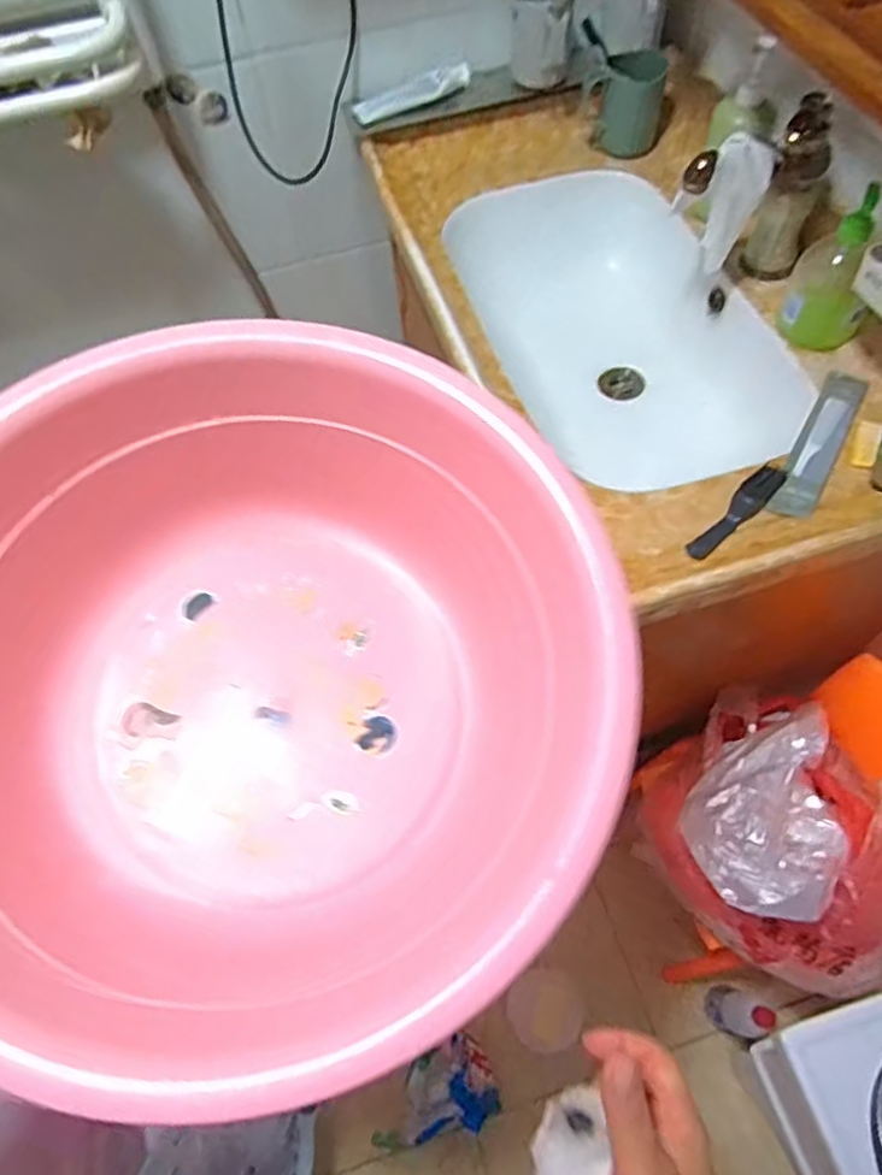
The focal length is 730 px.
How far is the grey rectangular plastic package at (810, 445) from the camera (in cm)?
77.9
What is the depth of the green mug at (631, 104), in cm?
103.4
